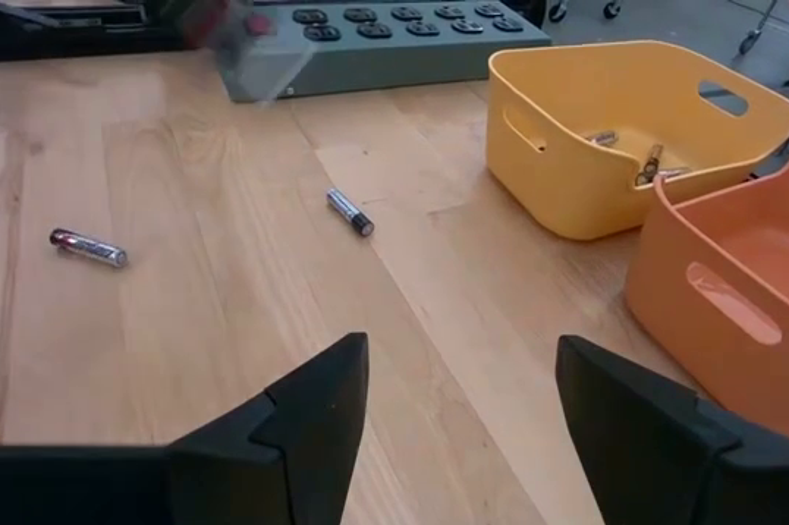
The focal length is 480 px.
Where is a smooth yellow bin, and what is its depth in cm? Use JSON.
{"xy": [569, 90], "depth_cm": 38.3}
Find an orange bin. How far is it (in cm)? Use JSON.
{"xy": [772, 364], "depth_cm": 19.6}
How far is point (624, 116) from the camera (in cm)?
42.2
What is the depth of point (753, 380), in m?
0.21
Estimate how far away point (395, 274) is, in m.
0.28
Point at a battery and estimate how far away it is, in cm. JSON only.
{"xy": [68, 241], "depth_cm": 25.6}
